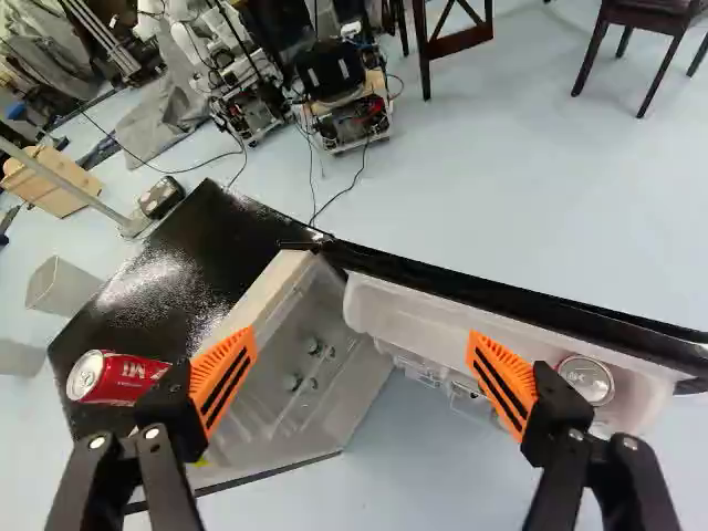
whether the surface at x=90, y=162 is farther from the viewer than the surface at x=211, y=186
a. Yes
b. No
a. Yes
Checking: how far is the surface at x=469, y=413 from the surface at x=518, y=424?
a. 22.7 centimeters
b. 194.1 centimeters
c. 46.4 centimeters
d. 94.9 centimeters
d. 94.9 centimeters
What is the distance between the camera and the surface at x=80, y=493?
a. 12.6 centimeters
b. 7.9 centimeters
b. 7.9 centimeters
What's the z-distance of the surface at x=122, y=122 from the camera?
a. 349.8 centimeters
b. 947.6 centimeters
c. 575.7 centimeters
a. 349.8 centimeters
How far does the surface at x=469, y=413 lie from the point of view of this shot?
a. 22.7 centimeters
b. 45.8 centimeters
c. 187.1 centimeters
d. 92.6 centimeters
d. 92.6 centimeters
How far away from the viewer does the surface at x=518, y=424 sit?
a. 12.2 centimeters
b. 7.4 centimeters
a. 12.2 centimeters
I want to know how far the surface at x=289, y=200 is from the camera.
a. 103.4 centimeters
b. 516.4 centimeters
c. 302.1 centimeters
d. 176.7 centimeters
d. 176.7 centimeters
